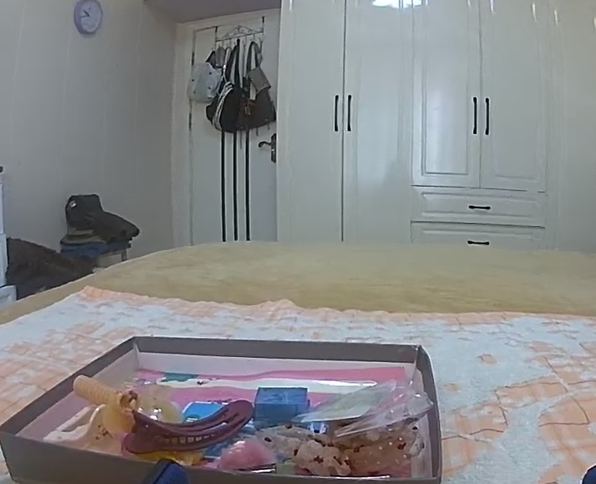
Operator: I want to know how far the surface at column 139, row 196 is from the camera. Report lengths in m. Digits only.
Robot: 3.24
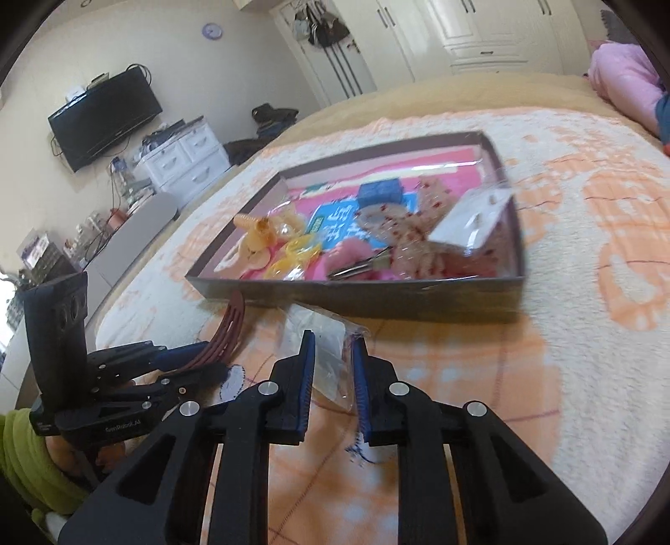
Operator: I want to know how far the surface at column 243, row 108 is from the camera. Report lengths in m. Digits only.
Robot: 1.97
